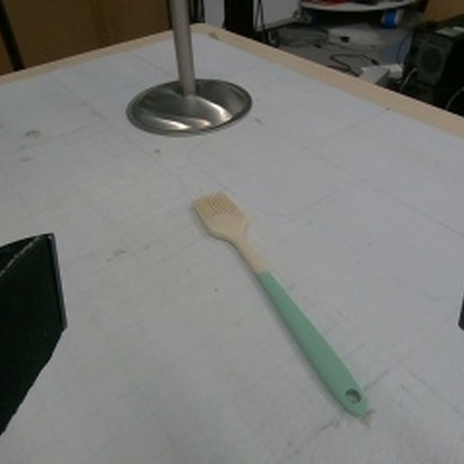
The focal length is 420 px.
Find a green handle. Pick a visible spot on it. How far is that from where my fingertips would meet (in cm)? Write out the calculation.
Where the fingertips would meet: at (250, 255), depth ≈ 11.2 cm
Green handle: at (329, 366), depth ≈ 23.3 cm
Ahead = object depth - fingertip depth = 23.3 - 11.2 = 12.1 cm
Right of the fingertips ≈ 5.4 cm
Down from the fingertips ≈ 6.9 cm
Distance = sqrt(ahead^2 + right^2 + down^2) = sqrt(12.1^2 + 5.4^2 + 6.9^2) = 14.9 cm
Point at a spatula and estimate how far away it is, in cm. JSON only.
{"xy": [223, 217], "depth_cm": 33.1}
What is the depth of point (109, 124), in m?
0.48
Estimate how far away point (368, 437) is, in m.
0.21
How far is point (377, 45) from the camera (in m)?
2.39
